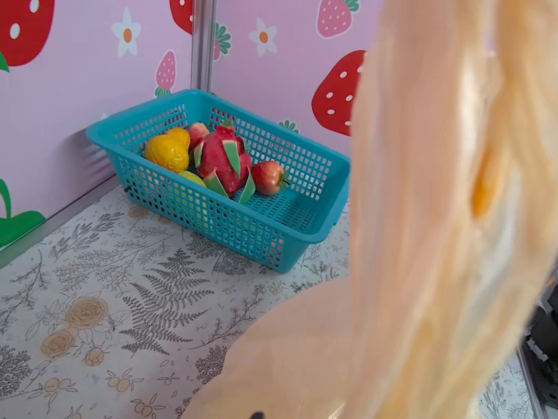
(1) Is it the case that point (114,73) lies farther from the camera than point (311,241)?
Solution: yes
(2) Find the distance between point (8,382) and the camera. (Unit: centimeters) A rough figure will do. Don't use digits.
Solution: thirty-four centimetres
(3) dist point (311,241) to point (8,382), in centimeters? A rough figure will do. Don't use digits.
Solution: thirty-three centimetres
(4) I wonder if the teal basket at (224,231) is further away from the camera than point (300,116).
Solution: no
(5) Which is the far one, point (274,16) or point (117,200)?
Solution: point (274,16)
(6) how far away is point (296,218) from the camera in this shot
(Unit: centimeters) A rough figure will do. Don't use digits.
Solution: sixty-one centimetres
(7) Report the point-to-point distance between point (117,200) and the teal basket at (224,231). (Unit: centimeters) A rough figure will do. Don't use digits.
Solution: eighteen centimetres
